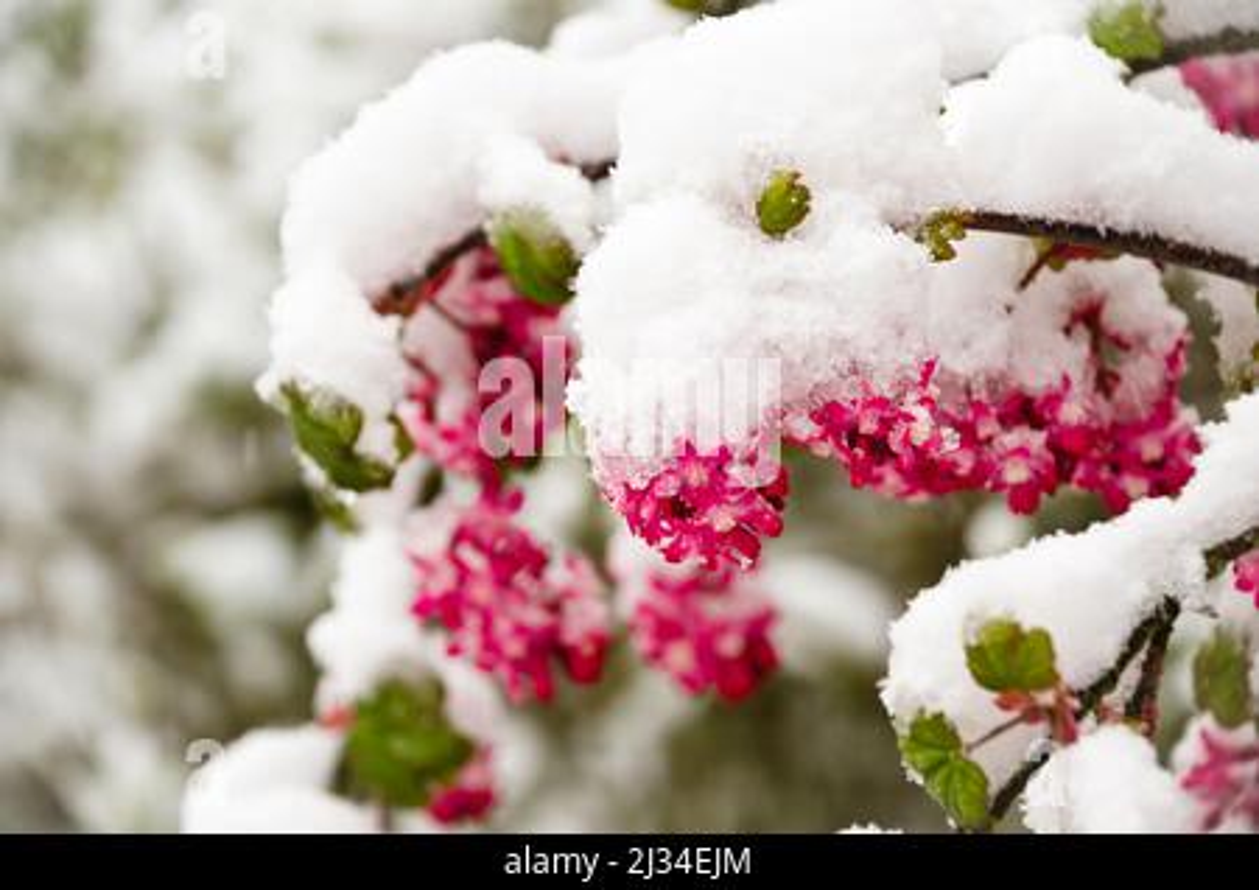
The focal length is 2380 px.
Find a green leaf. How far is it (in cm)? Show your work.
Pixel: (401, 745)
Edges: (356, 799), (443, 692)
Size in pixels = √((443 − 356)² + (799 − 692)²) = 138 px
True size ≈ 2.5 cm
Distance = focal length × true size / size in pixels = 2380 × 2.5 / 138 = 43.1 cm
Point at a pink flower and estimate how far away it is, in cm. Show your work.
Pixel: (460, 359)
Edges: (474, 477), (485, 250)
Size in pixels = √((485 − 474)² + (477 − 250)²) = 227 px
True size ≈ 3.8 cm
Distance = focal length × true size / size in pixels = 2380 × 3.8 / 227 = 39.8 cm
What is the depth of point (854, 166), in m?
0.30
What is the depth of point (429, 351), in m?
0.40
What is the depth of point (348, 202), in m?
0.37
